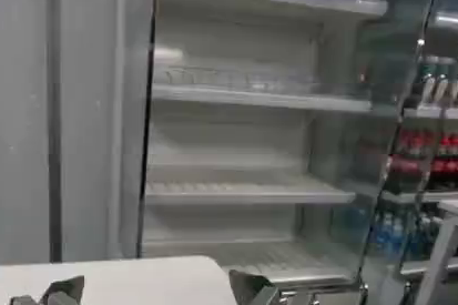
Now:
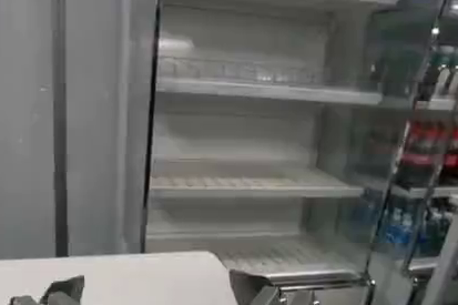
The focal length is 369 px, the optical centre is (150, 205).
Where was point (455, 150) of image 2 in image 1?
[442, 156]
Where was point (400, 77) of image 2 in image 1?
[389, 85]
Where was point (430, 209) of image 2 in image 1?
[419, 214]
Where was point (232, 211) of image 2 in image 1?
[226, 217]
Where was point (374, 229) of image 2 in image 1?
[366, 234]
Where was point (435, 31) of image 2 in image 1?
[420, 42]
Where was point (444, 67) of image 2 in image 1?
[429, 76]
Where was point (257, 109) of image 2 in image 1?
[250, 116]
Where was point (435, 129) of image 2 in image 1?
[422, 136]
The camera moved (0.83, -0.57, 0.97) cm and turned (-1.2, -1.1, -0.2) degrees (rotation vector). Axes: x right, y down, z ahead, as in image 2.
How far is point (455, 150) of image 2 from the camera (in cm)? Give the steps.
Match in image 1: (442, 156)
Lens distortion: small
With the camera's turn undone = (442, 156) rotated by (1.2, 1.1, 0.2) degrees = (455, 148)
Parallax in y = 148 − 150 = -2 px, too small to triangulate
Estimated depth ≈ 151.9 cm
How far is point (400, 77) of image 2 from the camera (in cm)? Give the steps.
Match in image 1: (389, 85)
Lens distortion: small
With the camera's turn undone = (389, 85) rotated by (1.2, 1.1, 0.2) degrees = (401, 76)
Parallax in x = 401 − 400 = 1 px, too small to triangulate
Estimated depth ≈ 134.2 cm
